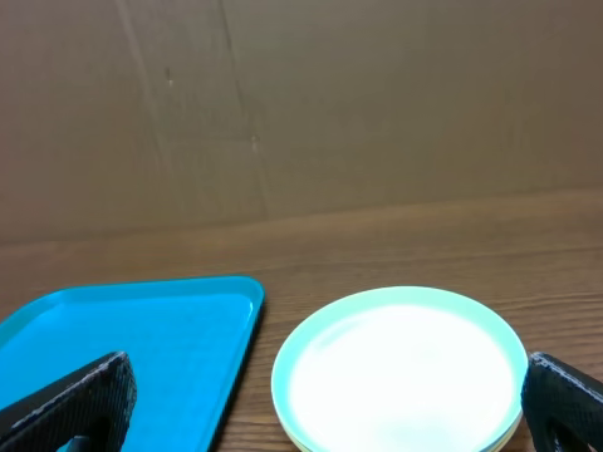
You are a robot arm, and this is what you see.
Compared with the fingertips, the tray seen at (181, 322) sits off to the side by 15 cm to the left.
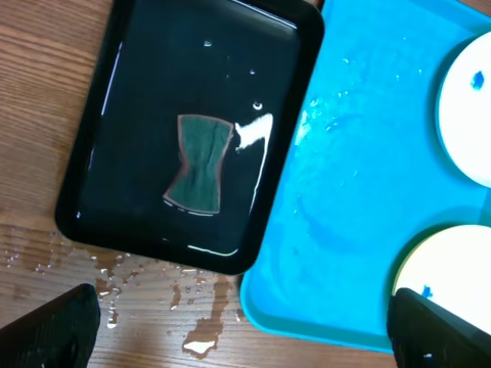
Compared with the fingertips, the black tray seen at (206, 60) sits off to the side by 4 cm to the left.
